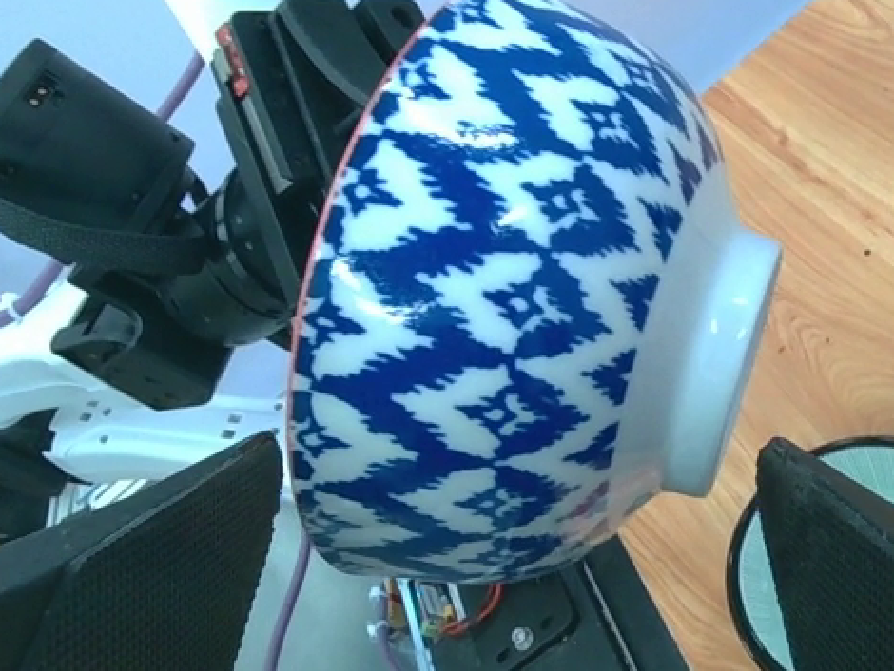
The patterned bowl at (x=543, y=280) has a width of 7 cm.
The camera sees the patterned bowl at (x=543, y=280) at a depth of 11 cm.
